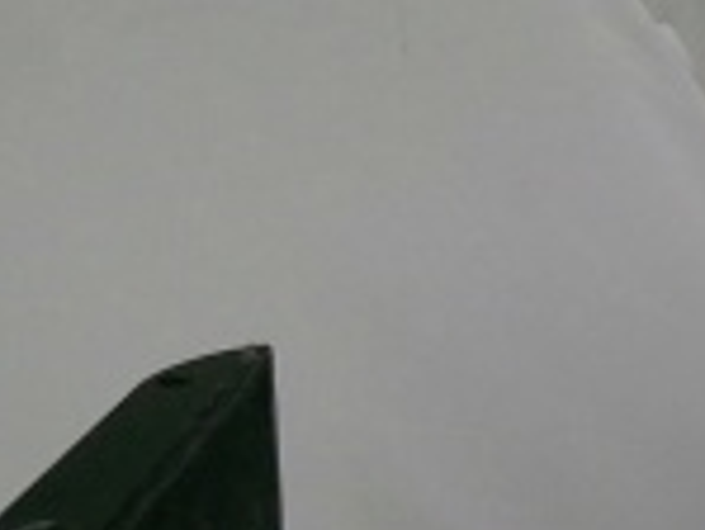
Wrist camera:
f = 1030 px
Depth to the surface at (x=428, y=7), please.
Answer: 27.3 centimetres
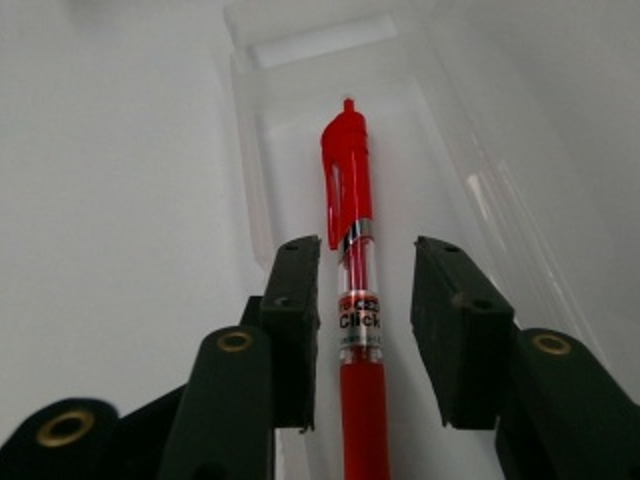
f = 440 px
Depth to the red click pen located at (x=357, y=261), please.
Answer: 12.7 centimetres
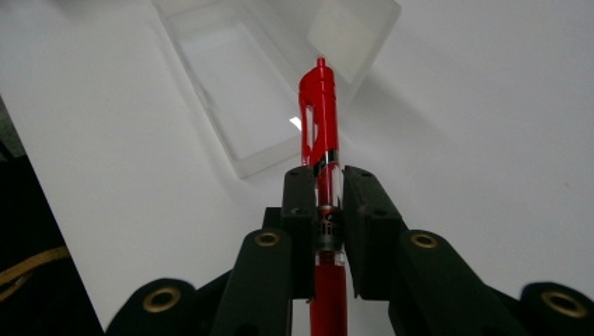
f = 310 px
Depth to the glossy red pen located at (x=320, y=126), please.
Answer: 11.1 centimetres
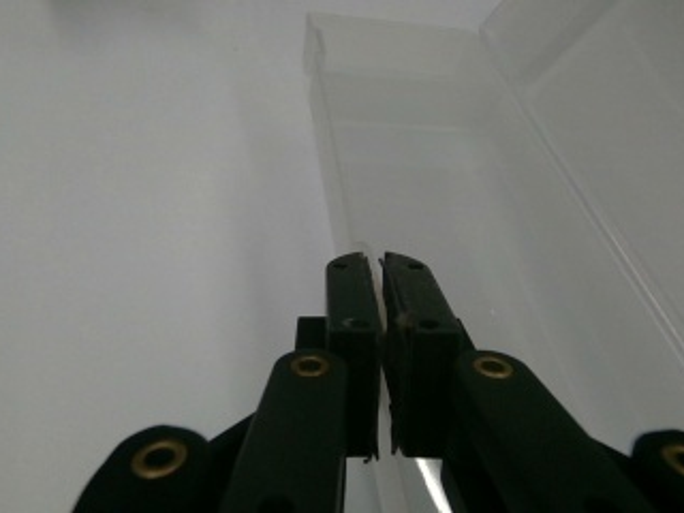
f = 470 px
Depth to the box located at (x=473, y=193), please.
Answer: 15.8 centimetres
